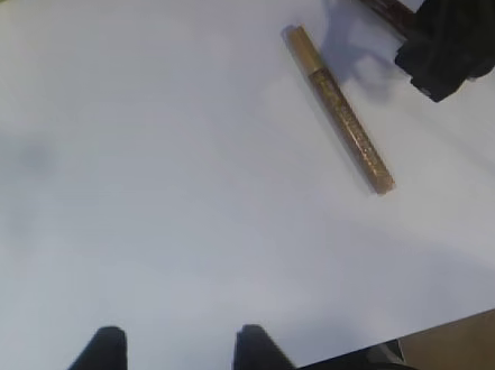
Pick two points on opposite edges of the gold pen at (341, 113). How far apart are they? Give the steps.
Physical size: about 12.9 cm
Opposite edges: (291, 28), (387, 191)
Size in pixels = sqrt((387 - 291)^2 + (191 - 28)^2) = 189 px
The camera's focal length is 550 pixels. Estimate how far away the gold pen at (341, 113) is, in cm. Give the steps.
Distance = focal length * physical size / size in pixels = 550 * 12.9 / 189 = 37.5 cm
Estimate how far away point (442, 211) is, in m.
0.398
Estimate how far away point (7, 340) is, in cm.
36.5
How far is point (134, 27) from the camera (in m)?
0.374
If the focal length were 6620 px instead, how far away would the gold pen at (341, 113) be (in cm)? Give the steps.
Distance = focal length * physical size / size in pixels = 6620 * 12.9 / 189 = 451.8 cm
